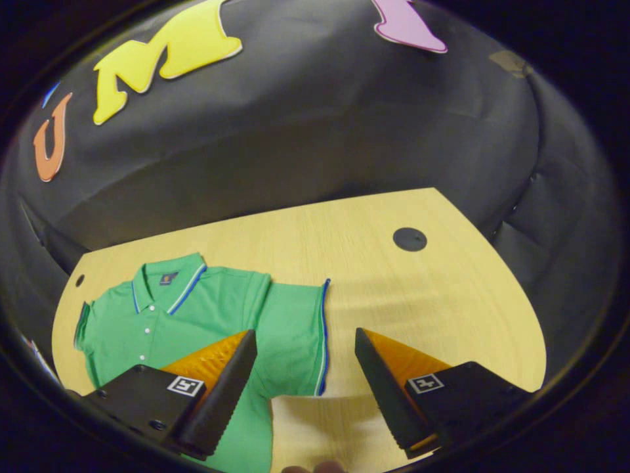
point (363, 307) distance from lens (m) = 0.221
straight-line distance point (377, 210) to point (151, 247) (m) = 0.487
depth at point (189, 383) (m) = 0.055
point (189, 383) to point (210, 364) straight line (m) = 0.027
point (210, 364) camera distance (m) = 0.081
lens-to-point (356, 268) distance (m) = 0.269
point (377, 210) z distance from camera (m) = 0.365
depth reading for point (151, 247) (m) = 0.373
